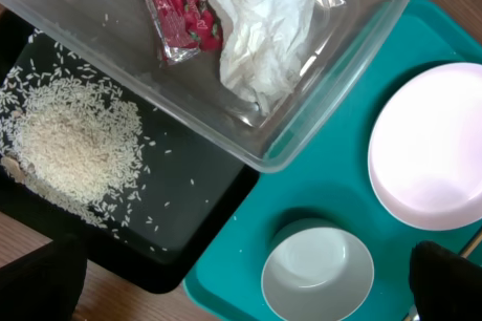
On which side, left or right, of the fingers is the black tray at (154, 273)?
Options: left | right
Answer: left
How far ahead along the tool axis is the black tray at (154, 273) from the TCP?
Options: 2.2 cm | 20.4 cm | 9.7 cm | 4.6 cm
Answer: 20.4 cm
